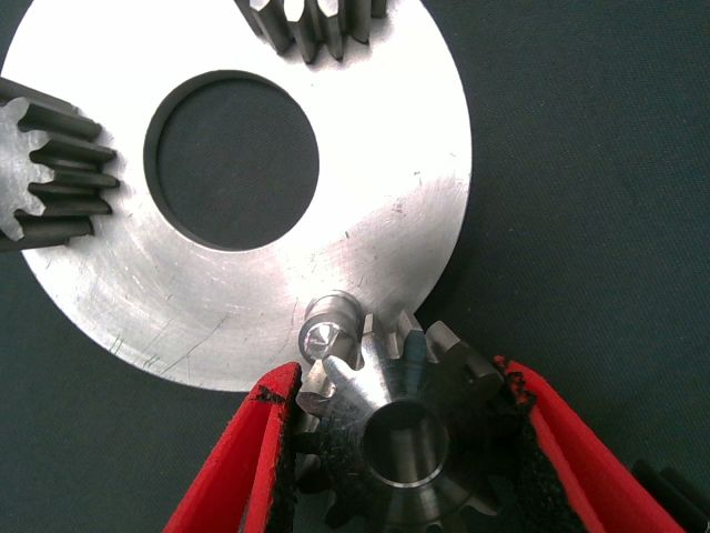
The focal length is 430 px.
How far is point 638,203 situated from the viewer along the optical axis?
0.13 metres

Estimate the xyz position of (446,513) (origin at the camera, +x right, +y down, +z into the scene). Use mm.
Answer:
(15, 44, 74)

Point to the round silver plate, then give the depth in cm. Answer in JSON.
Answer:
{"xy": [366, 212], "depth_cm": 12.4}

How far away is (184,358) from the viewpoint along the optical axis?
5.10 inches

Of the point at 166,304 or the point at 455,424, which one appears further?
the point at 166,304

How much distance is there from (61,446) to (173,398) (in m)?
0.04

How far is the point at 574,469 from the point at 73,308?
0.446ft

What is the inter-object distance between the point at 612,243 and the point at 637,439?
0.223 ft

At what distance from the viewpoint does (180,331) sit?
0.13 m

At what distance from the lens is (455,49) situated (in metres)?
0.12

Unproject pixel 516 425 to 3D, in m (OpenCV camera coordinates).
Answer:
(0.028, 0.030, 0.078)

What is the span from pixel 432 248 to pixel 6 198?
0.350 feet

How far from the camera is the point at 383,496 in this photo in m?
0.07

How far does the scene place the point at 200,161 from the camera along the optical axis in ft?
0.42

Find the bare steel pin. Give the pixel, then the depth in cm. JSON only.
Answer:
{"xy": [328, 332], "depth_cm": 9.9}

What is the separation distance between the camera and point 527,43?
0.12 meters

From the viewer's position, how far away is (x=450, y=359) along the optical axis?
8.0 cm

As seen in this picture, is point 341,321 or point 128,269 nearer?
point 341,321
